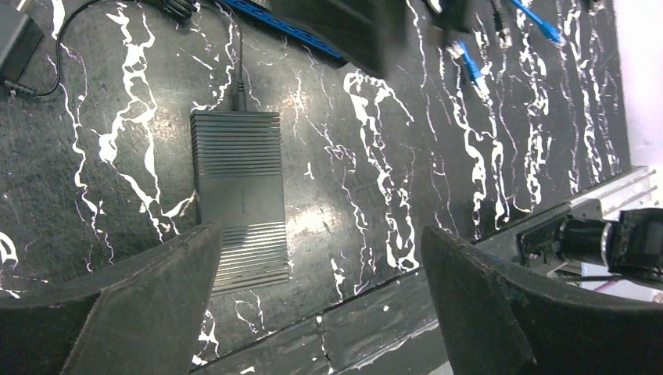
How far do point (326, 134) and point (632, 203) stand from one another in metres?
0.609

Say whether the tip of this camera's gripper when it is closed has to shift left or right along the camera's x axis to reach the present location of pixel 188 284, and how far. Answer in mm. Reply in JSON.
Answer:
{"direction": "left", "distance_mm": 44}

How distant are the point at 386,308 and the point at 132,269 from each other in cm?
31.1

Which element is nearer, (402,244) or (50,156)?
(50,156)

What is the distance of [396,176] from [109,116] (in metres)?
0.263

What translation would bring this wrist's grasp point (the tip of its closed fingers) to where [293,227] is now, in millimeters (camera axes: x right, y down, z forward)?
(-27, 16, 159)

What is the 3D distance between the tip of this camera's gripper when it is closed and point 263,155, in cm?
13.5

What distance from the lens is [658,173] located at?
62.1 cm

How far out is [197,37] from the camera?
269 mm

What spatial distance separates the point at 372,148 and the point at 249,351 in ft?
0.730

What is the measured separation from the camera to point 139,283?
0.277 ft

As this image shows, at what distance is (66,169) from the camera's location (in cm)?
23.2

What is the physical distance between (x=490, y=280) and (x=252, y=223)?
20.4cm

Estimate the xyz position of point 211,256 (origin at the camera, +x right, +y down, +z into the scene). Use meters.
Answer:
(-0.046, 0.027, 0.137)

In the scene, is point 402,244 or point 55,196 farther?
point 402,244

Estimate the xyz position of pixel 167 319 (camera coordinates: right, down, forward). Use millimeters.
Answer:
(-47, 38, 99)

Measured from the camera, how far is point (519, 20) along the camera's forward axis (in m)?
0.444

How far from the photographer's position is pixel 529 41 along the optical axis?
45.4 centimetres

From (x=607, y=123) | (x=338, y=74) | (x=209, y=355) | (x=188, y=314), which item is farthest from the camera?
(x=607, y=123)

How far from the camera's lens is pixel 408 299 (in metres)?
0.373

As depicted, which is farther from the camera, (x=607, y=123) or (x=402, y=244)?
(x=607, y=123)

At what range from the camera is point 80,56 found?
235mm

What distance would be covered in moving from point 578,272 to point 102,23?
0.638m

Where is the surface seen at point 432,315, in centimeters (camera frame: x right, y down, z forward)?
(12.4, 14.4, 38.9)

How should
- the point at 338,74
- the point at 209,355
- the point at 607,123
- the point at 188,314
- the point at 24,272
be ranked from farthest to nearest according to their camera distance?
1. the point at 607,123
2. the point at 338,74
3. the point at 209,355
4. the point at 24,272
5. the point at 188,314

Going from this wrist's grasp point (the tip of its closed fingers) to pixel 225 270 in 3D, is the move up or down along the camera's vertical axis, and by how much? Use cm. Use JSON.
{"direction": "down", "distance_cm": 4.3}

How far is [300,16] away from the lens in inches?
6.07
